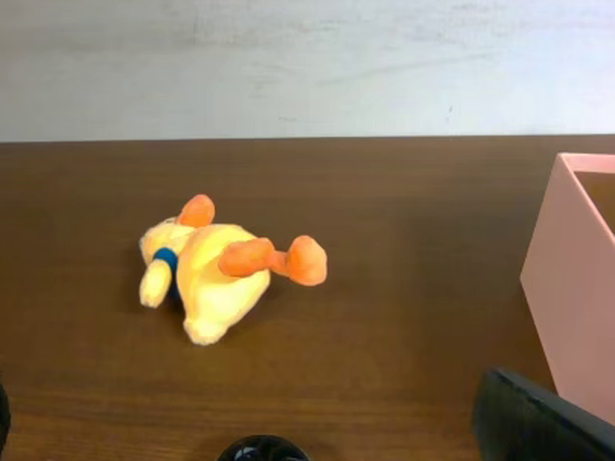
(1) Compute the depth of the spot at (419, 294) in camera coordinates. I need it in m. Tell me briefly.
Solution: Depth: 0.374 meters.
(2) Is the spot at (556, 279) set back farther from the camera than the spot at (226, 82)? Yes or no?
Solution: no
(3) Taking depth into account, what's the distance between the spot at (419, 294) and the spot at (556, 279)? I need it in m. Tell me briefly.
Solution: Just about 0.090 meters.
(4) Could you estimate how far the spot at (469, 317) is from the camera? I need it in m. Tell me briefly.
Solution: Around 0.355 meters.
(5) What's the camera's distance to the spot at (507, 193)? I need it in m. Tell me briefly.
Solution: Around 0.497 meters.
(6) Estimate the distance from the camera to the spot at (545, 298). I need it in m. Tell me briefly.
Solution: Approximately 0.334 meters.
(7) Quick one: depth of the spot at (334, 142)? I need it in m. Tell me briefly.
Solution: About 0.608 meters from the camera.
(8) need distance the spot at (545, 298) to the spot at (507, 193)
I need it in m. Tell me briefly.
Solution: About 0.185 meters apart.
